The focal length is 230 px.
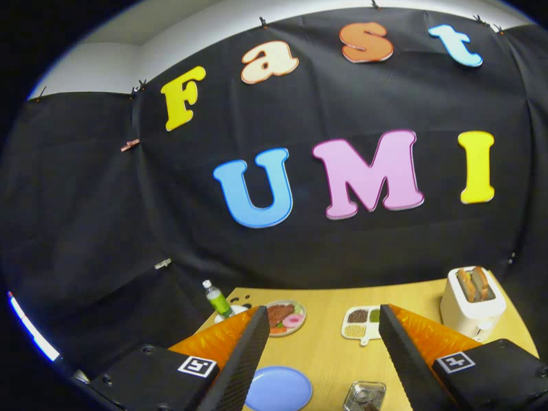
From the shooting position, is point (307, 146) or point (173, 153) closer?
point (307, 146)

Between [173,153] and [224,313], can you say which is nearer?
[224,313]

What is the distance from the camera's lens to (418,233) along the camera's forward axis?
0.704 meters

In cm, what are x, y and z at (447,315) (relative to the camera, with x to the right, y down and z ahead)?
(45.1, 34.0, 40.5)

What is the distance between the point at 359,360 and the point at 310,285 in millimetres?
503

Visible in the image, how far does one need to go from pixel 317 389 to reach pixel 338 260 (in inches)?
22.81

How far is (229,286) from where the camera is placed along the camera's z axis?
1.126 meters

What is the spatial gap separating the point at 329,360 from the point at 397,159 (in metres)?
0.771

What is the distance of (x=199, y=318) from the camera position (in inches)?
46.98

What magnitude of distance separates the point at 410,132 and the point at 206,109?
2.768 ft

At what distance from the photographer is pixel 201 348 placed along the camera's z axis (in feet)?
0.285

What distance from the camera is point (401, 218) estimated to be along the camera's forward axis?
72.0 centimetres

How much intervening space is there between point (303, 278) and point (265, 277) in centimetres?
18.7

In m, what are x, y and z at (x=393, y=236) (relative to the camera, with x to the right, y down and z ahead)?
(0.438, 0.129, 0.746)

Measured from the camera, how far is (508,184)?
0.505 m

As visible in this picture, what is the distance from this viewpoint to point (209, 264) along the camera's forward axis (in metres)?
1.133

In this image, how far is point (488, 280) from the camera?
1.163ft

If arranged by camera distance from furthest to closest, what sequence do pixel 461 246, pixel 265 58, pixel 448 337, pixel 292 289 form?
pixel 292 289 > pixel 265 58 > pixel 461 246 > pixel 448 337

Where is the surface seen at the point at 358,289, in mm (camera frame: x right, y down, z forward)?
(324, 382, 787)

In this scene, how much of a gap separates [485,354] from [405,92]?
85.6 centimetres

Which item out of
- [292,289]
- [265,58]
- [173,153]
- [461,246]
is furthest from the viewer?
[173,153]

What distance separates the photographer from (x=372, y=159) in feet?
2.336

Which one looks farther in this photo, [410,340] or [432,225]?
[432,225]
